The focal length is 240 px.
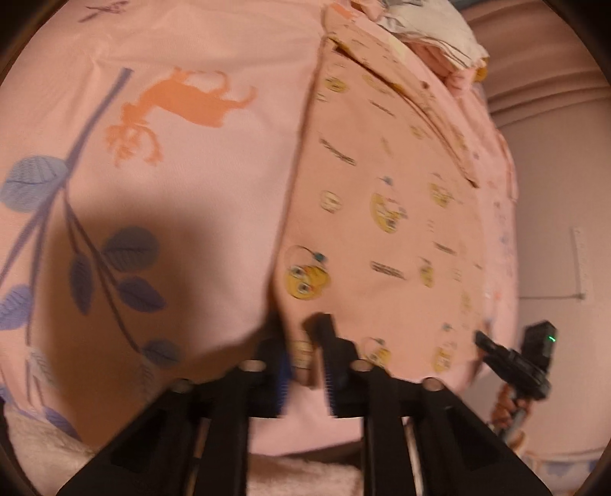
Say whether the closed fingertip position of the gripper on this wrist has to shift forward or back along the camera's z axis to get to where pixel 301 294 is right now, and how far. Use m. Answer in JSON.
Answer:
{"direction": "back", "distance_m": 0.021}

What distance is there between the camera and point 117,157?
0.215 feet

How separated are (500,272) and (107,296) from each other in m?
0.646

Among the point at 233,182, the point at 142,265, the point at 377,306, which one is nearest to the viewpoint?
the point at 142,265

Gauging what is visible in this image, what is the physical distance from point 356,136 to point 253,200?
10.2 cm

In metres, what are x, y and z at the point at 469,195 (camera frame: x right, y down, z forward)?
(0.271, -0.110, 0.307)

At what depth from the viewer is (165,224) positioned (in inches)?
3.11

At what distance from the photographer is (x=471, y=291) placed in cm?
25.2

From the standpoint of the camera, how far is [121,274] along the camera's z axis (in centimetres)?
6.8

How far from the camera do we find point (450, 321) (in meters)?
0.200

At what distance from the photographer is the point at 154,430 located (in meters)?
0.048

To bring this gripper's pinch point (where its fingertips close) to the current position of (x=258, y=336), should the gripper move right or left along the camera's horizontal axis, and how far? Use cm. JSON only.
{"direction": "left", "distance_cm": 2.0}

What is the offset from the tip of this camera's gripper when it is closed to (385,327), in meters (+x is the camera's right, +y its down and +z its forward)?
(0.053, 0.007, 0.011)

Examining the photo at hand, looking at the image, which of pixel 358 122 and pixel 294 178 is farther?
pixel 358 122

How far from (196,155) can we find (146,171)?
2.3 cm

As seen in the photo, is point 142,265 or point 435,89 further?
point 435,89

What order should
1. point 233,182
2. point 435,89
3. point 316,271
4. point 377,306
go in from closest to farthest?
1. point 233,182
2. point 316,271
3. point 377,306
4. point 435,89

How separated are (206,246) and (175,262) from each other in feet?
0.046

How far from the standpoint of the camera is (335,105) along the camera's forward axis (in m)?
0.145

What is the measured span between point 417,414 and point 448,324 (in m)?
0.175

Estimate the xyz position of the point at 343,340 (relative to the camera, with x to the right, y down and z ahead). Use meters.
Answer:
(0.016, 0.033, 0.094)

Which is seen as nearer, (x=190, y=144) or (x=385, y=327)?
(x=190, y=144)

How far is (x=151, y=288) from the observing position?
2.96 inches

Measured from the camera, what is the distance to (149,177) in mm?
75

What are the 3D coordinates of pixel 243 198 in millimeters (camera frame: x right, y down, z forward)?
(-27, -28, 98)

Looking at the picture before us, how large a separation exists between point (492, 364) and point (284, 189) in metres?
0.425

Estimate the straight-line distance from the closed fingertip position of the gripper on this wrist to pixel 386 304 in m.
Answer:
0.055
